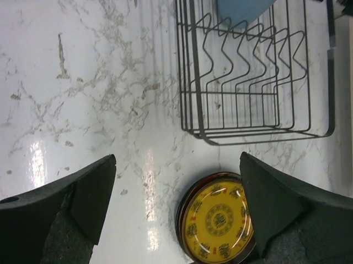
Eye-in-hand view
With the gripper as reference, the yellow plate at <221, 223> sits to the right.
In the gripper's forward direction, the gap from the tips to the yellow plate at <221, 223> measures 0.034 meters.
